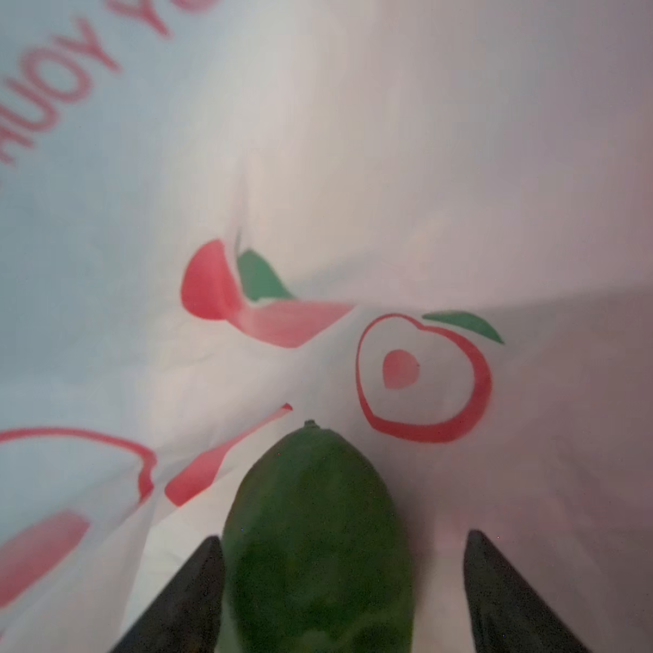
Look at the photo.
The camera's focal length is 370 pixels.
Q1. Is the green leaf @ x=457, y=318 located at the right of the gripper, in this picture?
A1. yes

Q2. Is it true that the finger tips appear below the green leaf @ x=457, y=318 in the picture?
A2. yes

